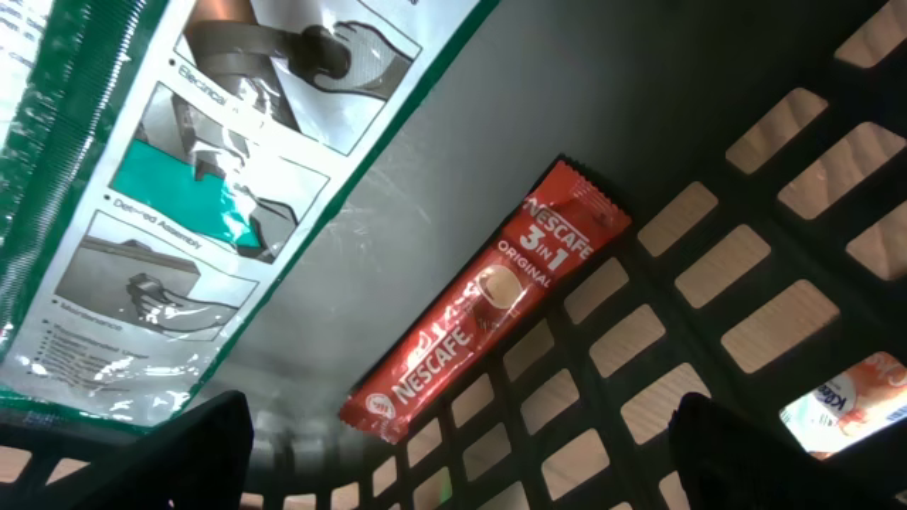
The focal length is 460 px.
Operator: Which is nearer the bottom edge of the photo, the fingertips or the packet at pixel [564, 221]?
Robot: The fingertips are nearer the bottom of the photo than the packet at pixel [564, 221].
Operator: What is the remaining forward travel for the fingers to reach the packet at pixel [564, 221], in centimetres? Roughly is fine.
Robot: Close to 8 centimetres.
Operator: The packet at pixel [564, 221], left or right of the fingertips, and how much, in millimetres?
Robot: Roughly 39 millimetres right for the packet at pixel [564, 221].
